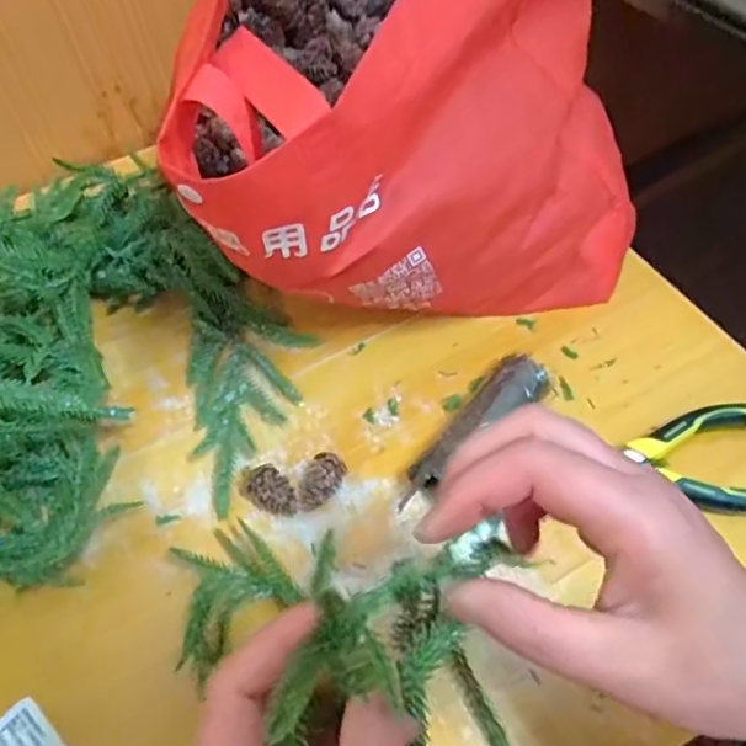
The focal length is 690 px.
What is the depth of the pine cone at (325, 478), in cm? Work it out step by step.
Edges: (333, 453), (304, 511)
Actual size ≈ 3.9 cm
Size in the image = √((333 - 304)² + (511 - 453)²) = 65 px
Depth = focal length × actual size / size in the image = 690 × 3.9 / 65 = 41.4 cm
